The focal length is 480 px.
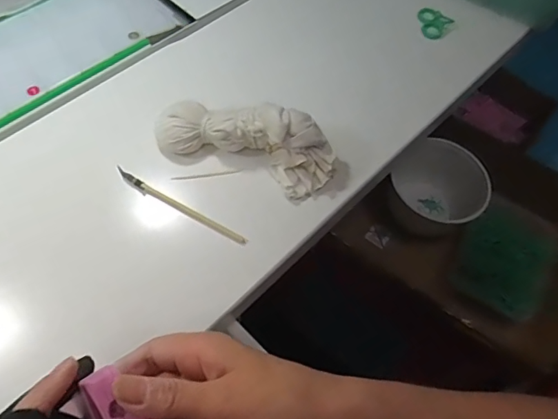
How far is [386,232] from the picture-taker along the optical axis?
0.710 m

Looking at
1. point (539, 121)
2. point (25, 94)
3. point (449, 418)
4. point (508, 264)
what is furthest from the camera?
point (539, 121)

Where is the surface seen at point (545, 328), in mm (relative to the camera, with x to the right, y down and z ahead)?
(326, 144, 600)

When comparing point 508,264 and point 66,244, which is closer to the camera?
point 508,264

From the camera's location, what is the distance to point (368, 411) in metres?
0.272

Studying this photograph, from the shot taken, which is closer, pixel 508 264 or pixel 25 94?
pixel 25 94

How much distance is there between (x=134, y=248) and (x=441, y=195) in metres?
0.484

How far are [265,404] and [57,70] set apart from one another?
372 millimetres

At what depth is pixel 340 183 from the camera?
42.8 cm

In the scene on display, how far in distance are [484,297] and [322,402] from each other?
44.3 cm

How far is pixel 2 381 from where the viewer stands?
0.672 metres

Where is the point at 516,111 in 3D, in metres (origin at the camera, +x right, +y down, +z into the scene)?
(0.694, -0.287, 1.386)

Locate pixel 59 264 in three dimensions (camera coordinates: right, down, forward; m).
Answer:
(-0.328, 0.081, 0.719)

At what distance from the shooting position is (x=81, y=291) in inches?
28.86

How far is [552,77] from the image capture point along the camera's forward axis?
114.4 centimetres

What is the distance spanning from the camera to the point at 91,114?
0.678m

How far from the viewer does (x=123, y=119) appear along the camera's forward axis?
67.8 cm

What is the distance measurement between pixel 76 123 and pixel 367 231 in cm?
45.0

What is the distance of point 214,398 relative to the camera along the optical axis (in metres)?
0.249

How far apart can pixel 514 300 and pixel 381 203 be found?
212mm

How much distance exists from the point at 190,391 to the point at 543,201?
63.1 centimetres

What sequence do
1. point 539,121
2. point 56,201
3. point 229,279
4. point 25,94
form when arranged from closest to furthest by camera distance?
point 25,94
point 56,201
point 229,279
point 539,121

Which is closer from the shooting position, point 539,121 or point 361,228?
point 361,228
